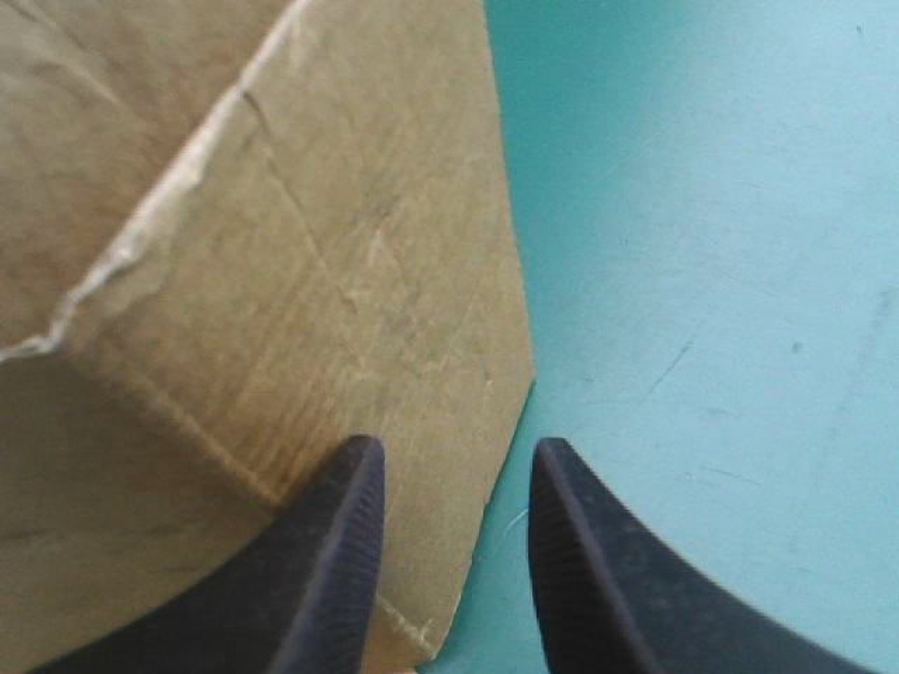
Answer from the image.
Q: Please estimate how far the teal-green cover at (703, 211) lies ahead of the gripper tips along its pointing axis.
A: 7 inches.
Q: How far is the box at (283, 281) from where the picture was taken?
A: 4 inches.
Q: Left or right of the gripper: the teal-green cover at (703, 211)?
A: Right.
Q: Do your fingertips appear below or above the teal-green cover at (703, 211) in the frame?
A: Below.
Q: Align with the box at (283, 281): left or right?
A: Left.
